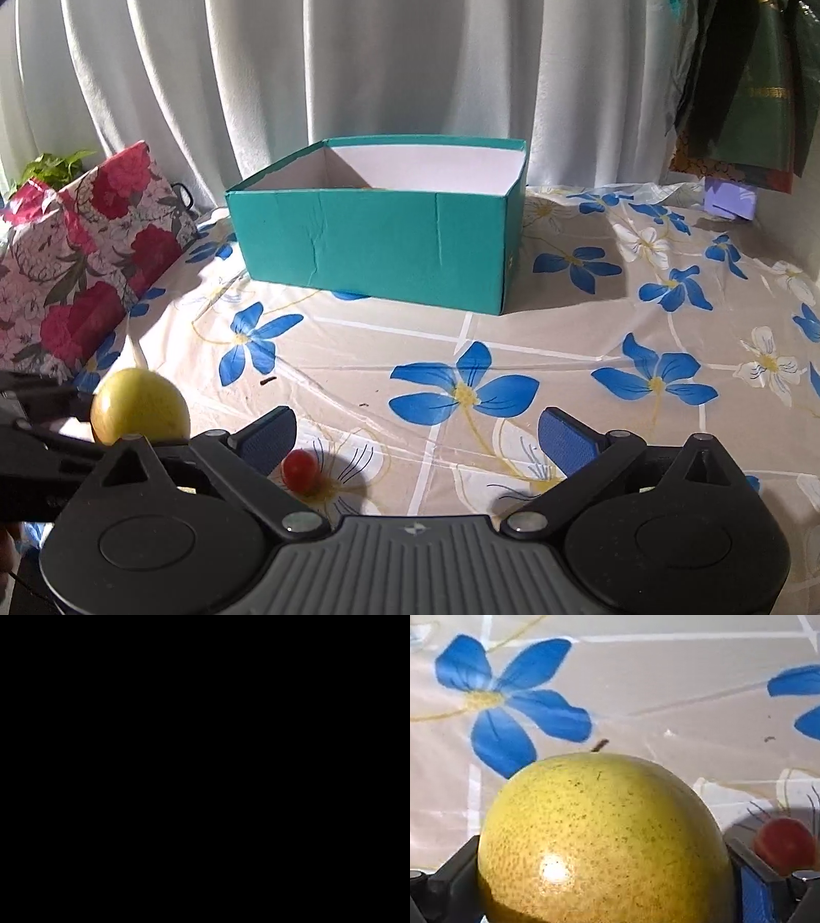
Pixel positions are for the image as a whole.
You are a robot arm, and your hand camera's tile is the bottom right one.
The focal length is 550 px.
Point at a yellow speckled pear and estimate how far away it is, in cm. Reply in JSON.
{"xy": [604, 867], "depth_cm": 10.4}
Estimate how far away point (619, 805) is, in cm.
11.0
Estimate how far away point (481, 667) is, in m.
0.302
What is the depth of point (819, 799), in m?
0.242
